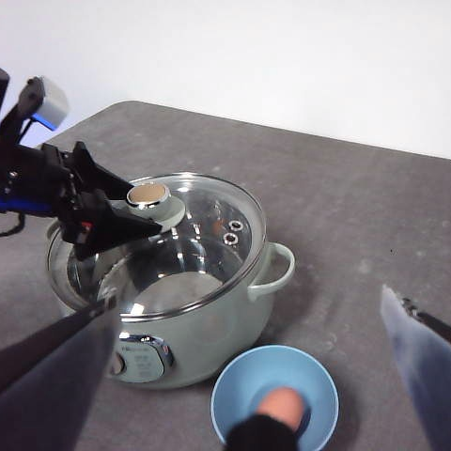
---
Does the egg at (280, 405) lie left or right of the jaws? right
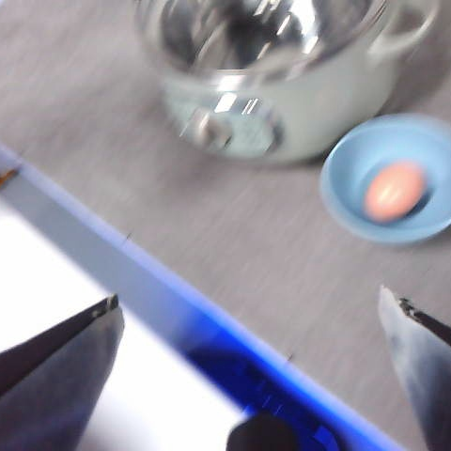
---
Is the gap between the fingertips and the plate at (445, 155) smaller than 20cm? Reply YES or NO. NO
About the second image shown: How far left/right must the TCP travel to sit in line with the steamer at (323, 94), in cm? 5.8cm right
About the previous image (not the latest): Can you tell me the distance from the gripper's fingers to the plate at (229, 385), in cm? approx. 32.3cm
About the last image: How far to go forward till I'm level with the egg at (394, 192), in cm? approx. 23.4cm
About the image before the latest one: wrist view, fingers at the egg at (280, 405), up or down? down
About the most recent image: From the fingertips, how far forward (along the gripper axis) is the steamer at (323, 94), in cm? approx. 25.0cm
